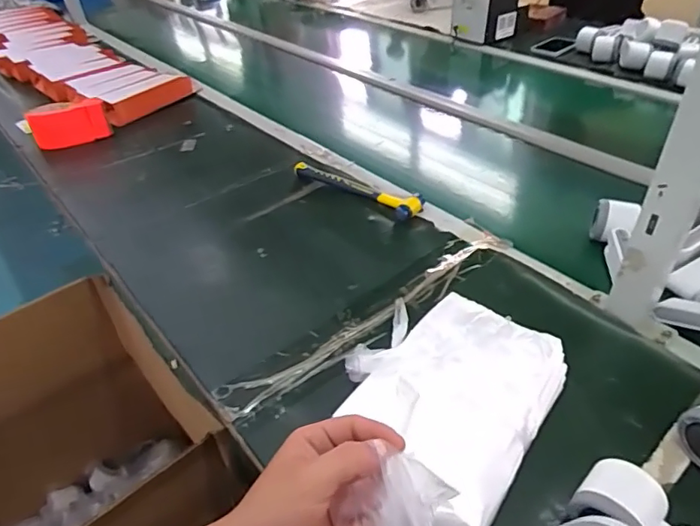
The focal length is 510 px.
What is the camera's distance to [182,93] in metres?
1.17

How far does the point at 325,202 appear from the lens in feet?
2.74

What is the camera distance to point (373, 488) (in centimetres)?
33.2

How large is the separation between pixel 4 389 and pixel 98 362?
0.14 metres

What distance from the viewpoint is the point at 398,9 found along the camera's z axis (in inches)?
70.12

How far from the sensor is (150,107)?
1.12m

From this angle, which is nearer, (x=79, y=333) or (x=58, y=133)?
(x=79, y=333)

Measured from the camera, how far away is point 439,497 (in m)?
0.33

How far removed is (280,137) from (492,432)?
746 millimetres

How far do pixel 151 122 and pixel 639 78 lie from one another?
3.597 ft

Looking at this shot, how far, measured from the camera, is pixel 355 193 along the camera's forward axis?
84.1 centimetres

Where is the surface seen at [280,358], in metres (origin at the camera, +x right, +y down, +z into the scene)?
(-0.080, 0.110, 0.589)

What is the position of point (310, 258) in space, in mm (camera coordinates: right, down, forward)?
(-56, -6, 732)

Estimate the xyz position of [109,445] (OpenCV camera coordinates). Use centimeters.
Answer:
(-50.6, 38.5, 107.6)

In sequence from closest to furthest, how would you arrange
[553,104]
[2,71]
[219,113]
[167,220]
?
[167,220] → [219,113] → [2,71] → [553,104]

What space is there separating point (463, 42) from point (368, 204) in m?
0.87

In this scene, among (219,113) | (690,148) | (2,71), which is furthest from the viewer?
(2,71)

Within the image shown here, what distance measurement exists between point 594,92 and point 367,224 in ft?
4.47

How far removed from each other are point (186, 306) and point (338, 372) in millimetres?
226

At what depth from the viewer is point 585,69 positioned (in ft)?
4.14

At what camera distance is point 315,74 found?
5.430 ft

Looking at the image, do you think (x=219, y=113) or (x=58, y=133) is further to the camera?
(x=219, y=113)

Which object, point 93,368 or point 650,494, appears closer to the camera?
point 650,494
